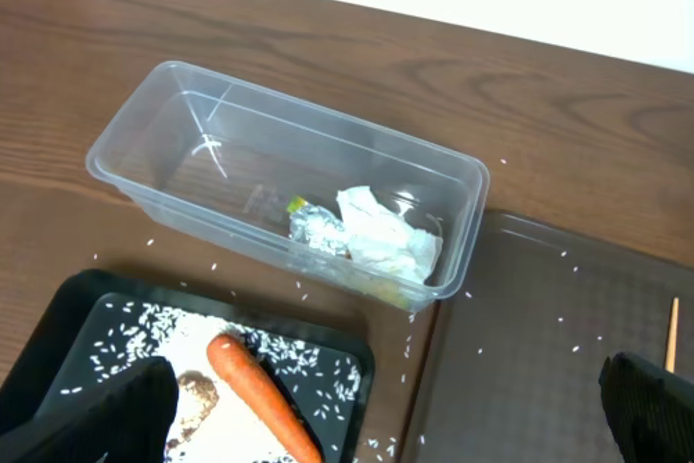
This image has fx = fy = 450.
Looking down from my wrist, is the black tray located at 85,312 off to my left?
Yes.
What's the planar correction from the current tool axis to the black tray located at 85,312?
Move the gripper 27.0 cm to the left and 17.6 cm down.
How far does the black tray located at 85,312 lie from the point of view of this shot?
About 39.3 cm from the camera.
